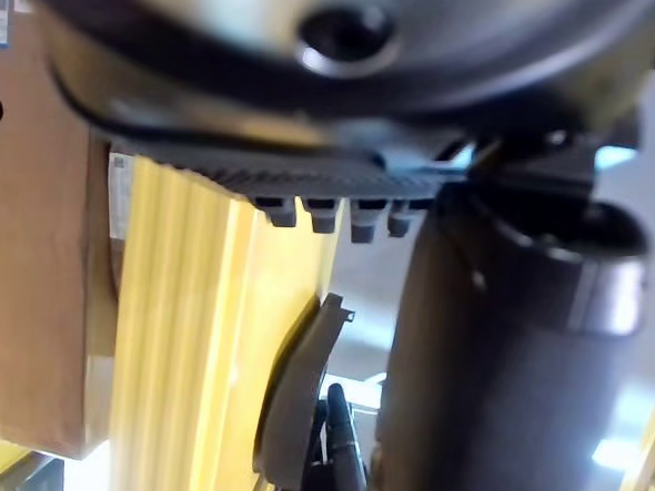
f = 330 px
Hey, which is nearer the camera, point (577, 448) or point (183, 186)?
point (577, 448)
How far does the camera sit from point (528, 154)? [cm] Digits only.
4.9
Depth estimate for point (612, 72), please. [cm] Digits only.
4.4
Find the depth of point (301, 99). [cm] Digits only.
4.6
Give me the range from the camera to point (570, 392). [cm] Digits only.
4.0
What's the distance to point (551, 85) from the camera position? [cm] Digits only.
4.4
